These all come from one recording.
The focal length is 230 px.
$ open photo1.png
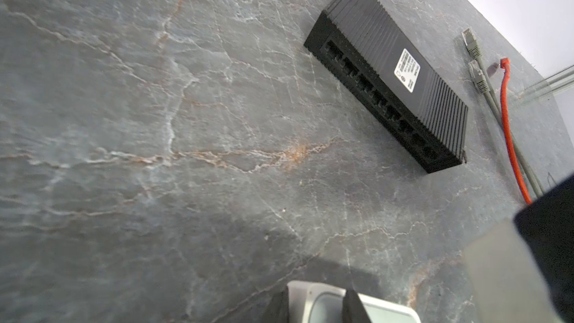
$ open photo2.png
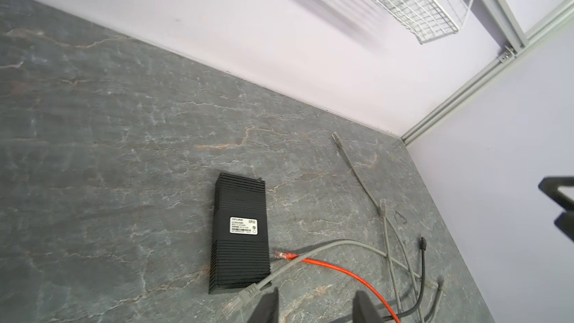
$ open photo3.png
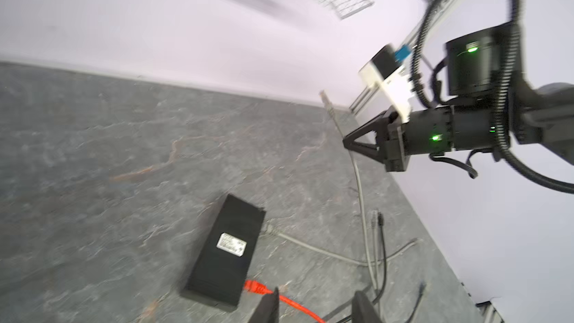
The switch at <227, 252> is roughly 7 cm across.
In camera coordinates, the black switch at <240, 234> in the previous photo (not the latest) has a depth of 29 cm.
